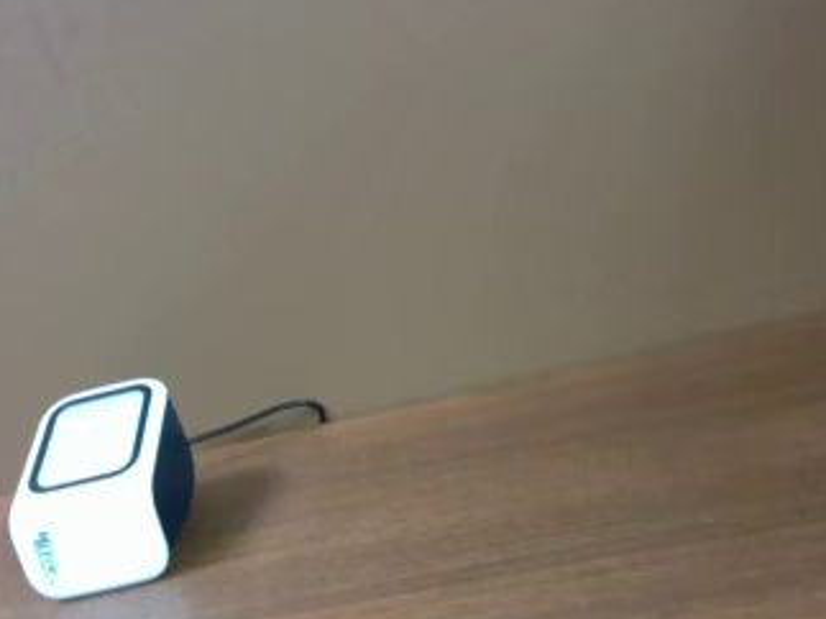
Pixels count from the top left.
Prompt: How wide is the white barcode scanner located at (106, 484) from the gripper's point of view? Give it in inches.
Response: 4.4 in

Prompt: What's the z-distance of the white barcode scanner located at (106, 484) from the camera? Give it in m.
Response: 0.482 m

